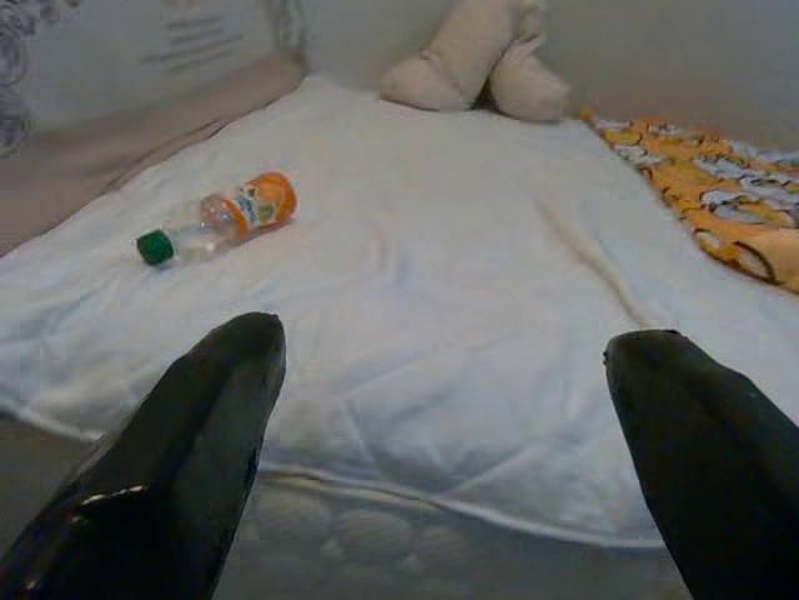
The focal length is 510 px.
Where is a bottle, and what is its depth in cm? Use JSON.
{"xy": [217, 221], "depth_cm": 51.7}
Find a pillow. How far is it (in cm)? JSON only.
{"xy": [159, 61], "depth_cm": 77.8}
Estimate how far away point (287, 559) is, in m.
0.435
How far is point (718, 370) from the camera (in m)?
0.078
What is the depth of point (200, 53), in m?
0.885
